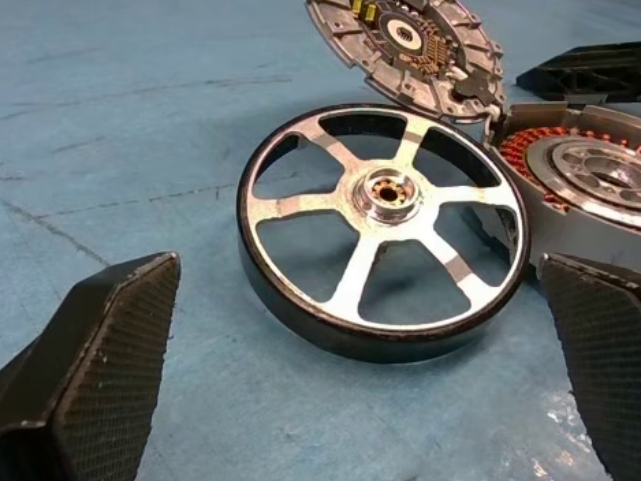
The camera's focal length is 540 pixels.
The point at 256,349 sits 13.7 cm from the camera.
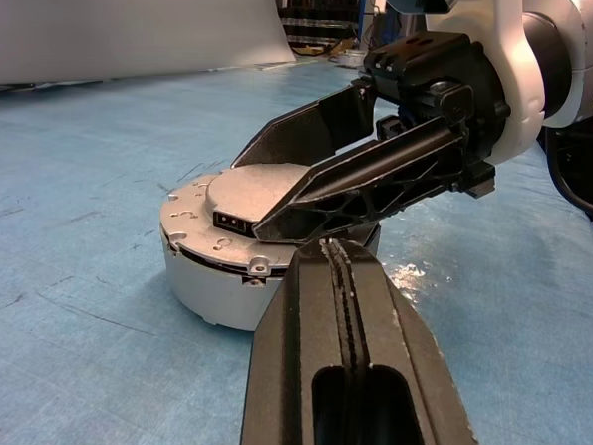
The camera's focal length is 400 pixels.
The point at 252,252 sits 13.5 cm from the camera.
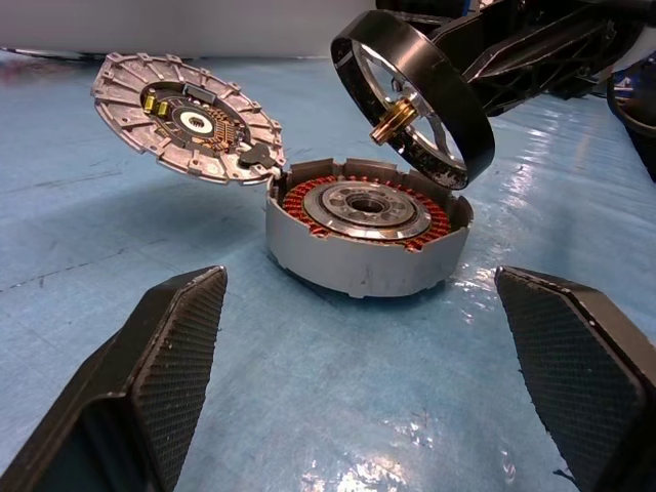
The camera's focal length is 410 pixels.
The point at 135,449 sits 6.2 cm from the camera.
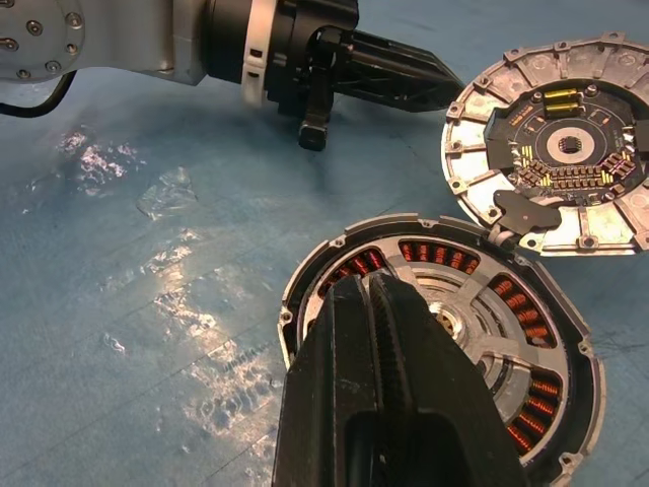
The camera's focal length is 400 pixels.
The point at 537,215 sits 14.2 cm from the camera.
